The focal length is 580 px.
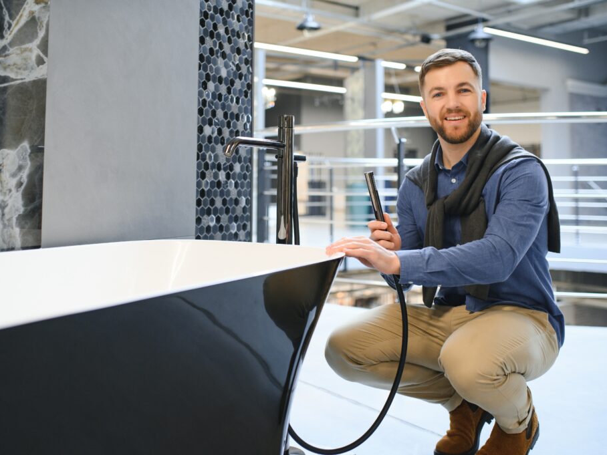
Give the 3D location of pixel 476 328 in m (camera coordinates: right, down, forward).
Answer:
(0.40, 0.23, 1.35)

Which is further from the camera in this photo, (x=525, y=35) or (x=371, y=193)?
(x=525, y=35)

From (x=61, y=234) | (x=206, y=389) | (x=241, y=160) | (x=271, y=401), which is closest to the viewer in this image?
(x=206, y=389)

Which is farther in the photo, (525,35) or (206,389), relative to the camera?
(525,35)

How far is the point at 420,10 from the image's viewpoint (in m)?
8.64

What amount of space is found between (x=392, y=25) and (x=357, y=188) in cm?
264

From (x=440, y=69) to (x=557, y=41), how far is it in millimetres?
9800

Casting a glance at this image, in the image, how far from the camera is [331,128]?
3.20 metres

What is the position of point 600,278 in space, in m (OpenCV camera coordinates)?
(3.66, 0.63, 7.28)

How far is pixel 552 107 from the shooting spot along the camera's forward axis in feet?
34.8

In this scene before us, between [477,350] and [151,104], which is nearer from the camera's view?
[477,350]

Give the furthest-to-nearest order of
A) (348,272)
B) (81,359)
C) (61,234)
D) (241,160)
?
(348,272) → (241,160) → (61,234) → (81,359)

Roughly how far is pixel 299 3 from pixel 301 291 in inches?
302

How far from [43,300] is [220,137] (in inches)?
36.4

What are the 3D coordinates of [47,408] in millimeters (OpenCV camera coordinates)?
(-299, 211, 672)

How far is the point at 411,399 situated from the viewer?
195 cm

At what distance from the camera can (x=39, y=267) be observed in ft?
4.35

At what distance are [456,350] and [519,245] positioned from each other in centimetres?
27

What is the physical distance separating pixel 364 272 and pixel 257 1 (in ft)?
12.1

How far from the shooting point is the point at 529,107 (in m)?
13.8

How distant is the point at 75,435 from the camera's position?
2.32 ft

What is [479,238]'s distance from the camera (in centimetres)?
138

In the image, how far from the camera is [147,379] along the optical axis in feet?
2.61
